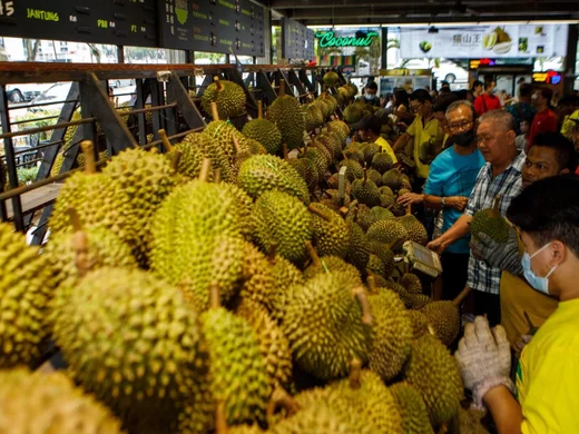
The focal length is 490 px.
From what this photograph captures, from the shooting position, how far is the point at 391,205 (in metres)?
5.35

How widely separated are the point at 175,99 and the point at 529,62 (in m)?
25.2

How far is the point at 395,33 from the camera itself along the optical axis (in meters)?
26.3

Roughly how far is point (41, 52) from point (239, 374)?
28.4 feet

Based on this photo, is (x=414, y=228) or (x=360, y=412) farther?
(x=414, y=228)

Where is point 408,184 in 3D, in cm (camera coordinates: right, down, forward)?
(154, -43, 631)

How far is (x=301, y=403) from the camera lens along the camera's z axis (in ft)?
4.56

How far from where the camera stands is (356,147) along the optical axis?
6.32 metres

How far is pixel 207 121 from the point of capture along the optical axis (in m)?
3.45

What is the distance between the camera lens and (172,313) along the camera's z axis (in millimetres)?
1073

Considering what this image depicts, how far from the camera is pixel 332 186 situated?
4465mm

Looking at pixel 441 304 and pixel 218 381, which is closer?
pixel 218 381

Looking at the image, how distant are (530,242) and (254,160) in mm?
1272

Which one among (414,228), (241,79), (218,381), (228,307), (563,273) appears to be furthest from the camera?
(414,228)

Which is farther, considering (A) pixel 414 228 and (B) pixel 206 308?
(A) pixel 414 228

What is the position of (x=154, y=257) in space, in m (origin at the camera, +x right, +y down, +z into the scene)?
(-0.42, 0.13, 1.52)

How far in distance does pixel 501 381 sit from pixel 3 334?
1.94 m

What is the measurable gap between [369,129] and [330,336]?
6346 mm

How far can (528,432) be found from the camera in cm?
173

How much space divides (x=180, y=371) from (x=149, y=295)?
0.18m

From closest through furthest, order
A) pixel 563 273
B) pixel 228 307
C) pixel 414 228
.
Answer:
pixel 228 307, pixel 563 273, pixel 414 228

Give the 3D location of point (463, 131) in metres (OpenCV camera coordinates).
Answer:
(1.67, -0.81, 4.62)

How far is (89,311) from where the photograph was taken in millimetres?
1028
